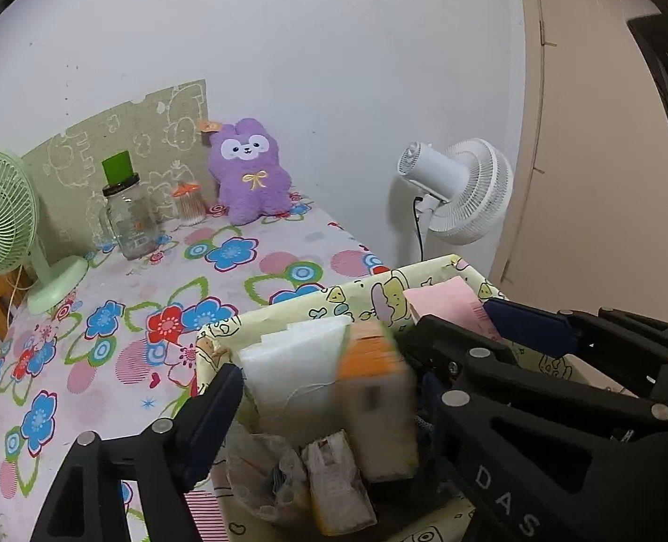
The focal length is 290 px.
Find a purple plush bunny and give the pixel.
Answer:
(250,171)

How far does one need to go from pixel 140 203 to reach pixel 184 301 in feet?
0.717

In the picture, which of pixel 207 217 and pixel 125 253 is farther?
pixel 207 217

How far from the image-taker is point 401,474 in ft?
0.336

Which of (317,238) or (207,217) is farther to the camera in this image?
(207,217)

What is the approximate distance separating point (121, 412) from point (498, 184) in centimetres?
74.3

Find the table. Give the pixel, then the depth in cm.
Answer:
(149, 302), 33.4 cm

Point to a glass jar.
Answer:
[128,213]

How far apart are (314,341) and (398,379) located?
0.060 meters

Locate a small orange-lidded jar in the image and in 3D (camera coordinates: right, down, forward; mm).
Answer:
[189, 204], at (-273, -132, 494)

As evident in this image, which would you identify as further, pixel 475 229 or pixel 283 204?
pixel 475 229

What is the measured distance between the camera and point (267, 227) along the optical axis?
0.482 meters

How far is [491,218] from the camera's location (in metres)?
0.573

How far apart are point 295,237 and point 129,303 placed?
27.3cm

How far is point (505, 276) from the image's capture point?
3.791 feet

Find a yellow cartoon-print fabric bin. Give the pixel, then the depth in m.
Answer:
[300, 312], 0.176 m

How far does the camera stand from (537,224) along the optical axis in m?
0.917

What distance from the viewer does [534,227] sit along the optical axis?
0.936 meters

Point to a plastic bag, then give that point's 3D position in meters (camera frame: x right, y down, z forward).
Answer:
(262,471), at (-0.031, 0.088, 0.102)

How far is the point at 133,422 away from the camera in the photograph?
19.4 cm

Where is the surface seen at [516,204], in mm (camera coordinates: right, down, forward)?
(739, -285, 986)

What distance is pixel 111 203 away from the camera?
14.51 inches

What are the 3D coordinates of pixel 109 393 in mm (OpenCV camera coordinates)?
(-238, 124, 216)
